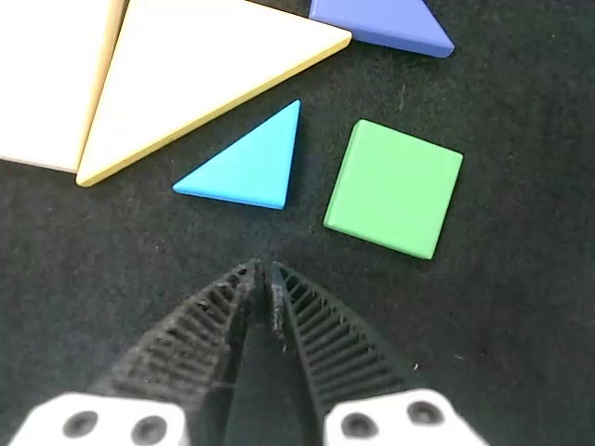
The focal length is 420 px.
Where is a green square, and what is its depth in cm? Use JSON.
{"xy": [392, 187], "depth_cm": 13.0}
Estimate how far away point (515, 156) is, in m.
0.143
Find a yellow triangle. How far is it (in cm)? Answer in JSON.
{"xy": [200, 64], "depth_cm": 13.2}
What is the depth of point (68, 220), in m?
0.129
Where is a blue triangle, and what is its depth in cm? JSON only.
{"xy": [251, 168], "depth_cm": 12.8}
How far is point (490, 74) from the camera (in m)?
0.144
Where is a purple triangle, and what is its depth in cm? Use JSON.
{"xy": [381, 21], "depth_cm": 13.6}
